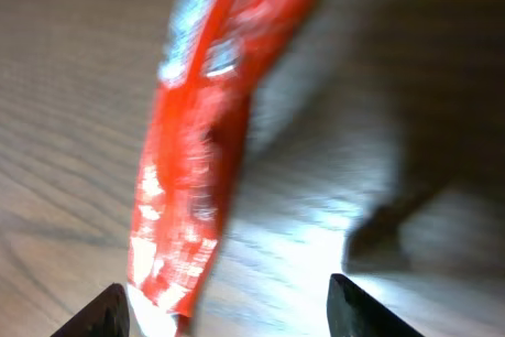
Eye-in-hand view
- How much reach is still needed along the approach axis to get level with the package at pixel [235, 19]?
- roughly 2.0 cm
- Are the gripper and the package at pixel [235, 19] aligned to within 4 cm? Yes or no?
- no
